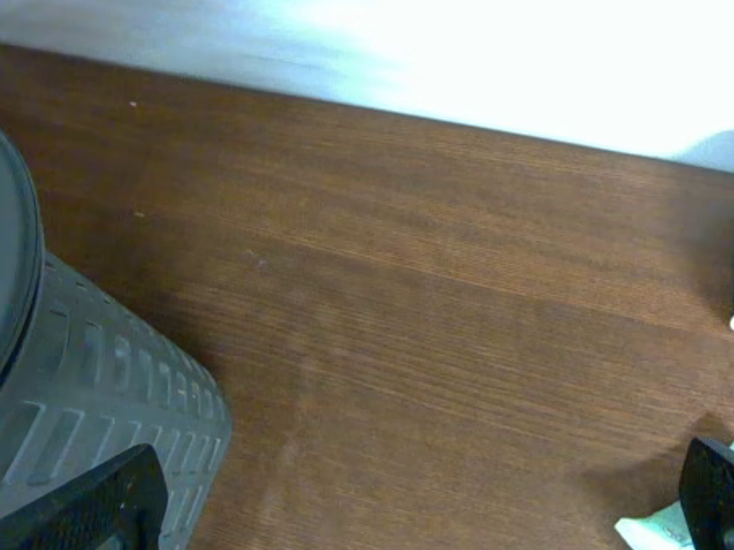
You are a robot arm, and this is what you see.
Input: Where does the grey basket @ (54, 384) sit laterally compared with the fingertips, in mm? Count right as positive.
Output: -130
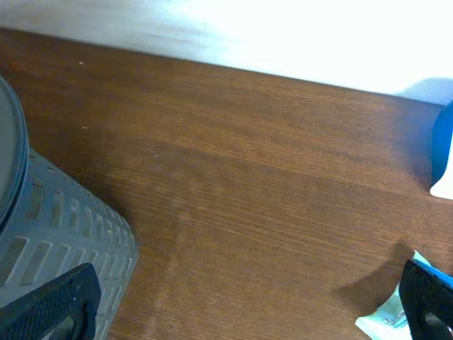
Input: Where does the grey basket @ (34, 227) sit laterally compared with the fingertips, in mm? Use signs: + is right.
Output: -133
